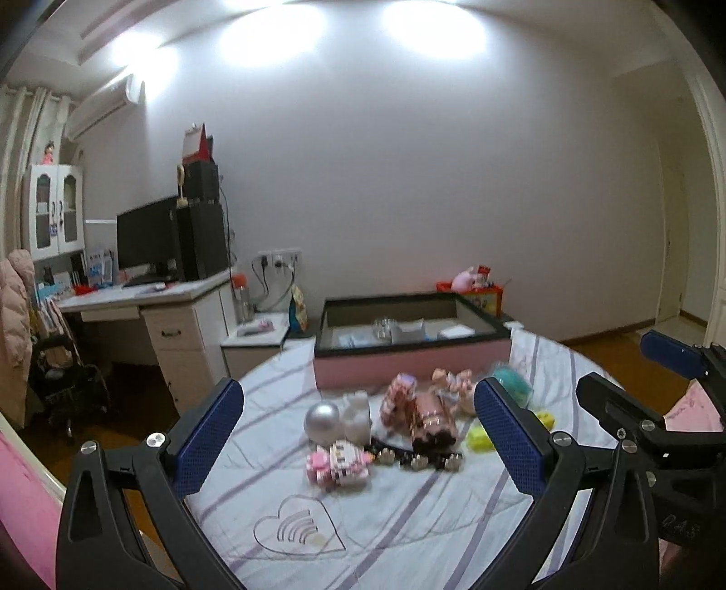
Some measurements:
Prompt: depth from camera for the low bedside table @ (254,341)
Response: 121.0cm

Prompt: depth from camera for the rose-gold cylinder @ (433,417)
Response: 23.9cm

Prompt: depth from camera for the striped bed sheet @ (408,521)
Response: 16.0cm

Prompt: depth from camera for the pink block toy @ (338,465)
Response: 20.1cm

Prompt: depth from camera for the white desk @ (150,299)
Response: 94.9cm

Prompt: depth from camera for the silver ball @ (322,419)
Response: 24.9cm

